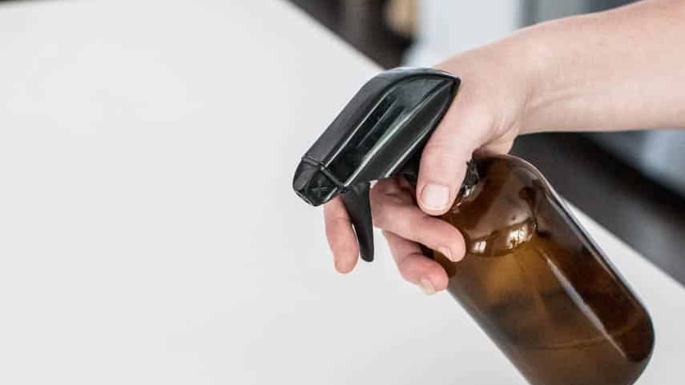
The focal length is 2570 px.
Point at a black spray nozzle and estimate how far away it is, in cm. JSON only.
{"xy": [375, 142], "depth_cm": 118.7}
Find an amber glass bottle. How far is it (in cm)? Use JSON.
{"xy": [544, 288], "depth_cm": 121.4}
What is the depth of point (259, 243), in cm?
136.9
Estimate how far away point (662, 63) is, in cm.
133.6
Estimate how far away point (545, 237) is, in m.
1.21
